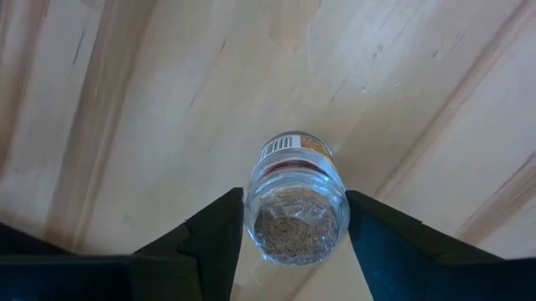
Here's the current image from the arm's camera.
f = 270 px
The spice jar — depth?
1. 14 inches 2. 7 inches 3. 4 inches 4. 28 inches
3
